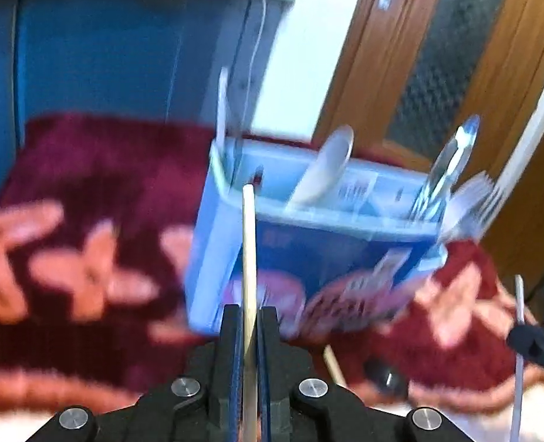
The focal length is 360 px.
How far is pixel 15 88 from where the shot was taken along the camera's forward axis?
41.9 centimetres

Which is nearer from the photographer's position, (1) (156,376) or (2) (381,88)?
(1) (156,376)

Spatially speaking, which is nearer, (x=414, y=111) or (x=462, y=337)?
(x=462, y=337)

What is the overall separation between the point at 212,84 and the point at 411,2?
2.827 feet

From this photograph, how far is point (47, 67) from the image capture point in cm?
46.1

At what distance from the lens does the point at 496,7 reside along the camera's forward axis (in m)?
1.060

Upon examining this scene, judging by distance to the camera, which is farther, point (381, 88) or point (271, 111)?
point (271, 111)

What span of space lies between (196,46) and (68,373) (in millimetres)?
901

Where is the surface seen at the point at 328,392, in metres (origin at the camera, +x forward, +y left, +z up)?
(0.077, -0.014, -0.040)

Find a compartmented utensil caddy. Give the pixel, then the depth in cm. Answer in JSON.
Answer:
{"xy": [308, 243], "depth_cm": 19.0}

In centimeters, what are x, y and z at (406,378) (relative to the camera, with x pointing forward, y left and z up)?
(24.6, -10.5, -12.0)

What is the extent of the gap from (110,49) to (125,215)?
45.9cm

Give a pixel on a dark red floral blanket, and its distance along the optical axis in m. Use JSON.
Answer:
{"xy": [73, 195], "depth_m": 0.303}

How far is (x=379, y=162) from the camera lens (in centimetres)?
57.0

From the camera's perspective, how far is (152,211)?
0.322 metres

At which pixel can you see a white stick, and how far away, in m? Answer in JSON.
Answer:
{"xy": [518, 377], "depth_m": 0.173}

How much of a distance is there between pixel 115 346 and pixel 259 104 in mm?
1547

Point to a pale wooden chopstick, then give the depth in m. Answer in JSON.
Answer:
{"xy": [246, 254], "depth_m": 0.133}

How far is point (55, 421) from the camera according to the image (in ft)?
0.193

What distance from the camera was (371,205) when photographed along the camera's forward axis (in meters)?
0.274

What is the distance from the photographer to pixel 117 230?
0.945ft

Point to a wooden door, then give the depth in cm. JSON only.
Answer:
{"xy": [466, 7], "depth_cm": 111.0}
